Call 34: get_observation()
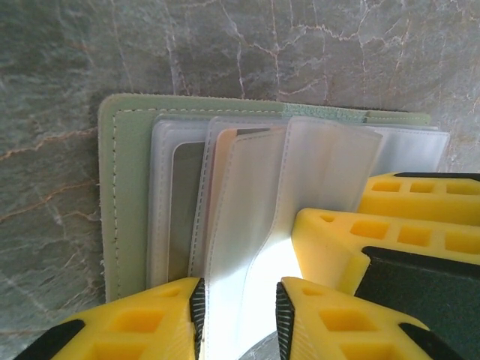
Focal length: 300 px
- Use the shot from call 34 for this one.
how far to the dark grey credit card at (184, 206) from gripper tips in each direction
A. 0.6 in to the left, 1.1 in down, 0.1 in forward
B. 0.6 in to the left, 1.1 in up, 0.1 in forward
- B. 0.6 in to the left, 1.1 in up, 0.1 in forward
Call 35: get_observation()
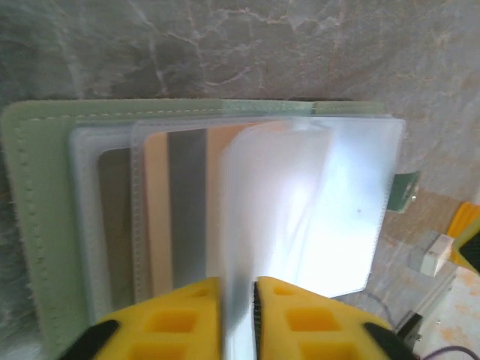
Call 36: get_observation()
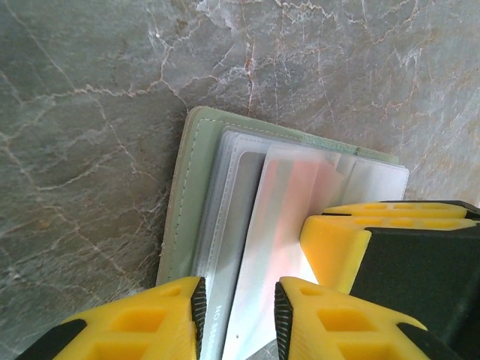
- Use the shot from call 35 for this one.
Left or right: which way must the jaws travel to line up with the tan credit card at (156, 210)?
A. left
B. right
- A. left
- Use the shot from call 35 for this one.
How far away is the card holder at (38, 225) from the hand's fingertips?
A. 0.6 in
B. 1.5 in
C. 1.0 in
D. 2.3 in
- D. 2.3 in
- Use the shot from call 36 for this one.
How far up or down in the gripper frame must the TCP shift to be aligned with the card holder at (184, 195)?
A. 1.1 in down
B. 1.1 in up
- B. 1.1 in up
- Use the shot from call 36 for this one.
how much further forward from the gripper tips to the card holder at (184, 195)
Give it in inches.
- 0.5 in
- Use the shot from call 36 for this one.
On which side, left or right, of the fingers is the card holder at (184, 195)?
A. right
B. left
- B. left
